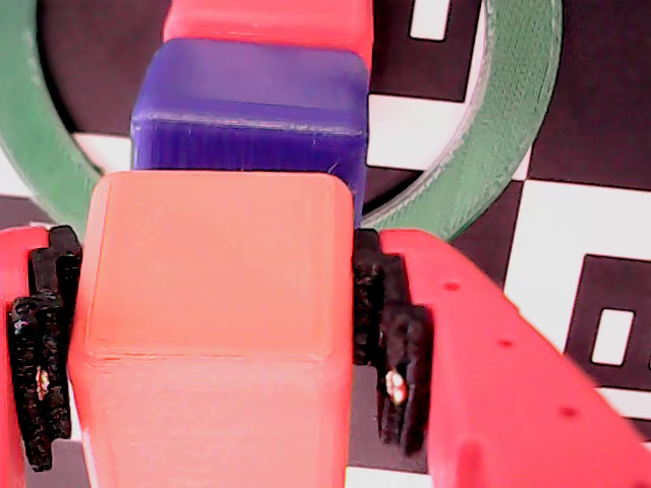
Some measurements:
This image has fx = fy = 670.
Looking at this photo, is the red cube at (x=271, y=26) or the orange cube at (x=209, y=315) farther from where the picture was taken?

The red cube.

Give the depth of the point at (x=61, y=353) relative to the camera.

Approximately 103 mm.

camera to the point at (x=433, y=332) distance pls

Approximately 100 mm.

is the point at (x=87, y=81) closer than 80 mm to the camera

No.

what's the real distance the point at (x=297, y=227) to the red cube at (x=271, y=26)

Approximately 61 mm.

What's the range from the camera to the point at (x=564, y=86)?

Approximately 187 mm.

